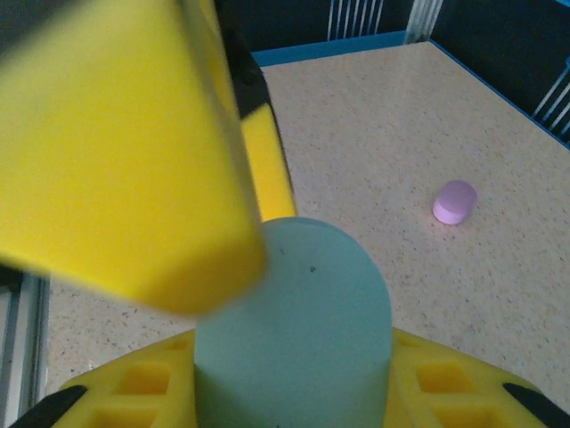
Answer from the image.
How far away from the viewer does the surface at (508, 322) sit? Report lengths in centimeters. 34.3 cm
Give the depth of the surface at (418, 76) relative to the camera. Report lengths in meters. 0.630 m
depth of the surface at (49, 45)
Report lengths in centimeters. 3.4 cm
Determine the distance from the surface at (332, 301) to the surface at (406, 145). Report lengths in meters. 0.481 m
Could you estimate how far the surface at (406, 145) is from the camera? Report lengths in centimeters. 50.6 cm
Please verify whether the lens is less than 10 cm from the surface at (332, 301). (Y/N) Y
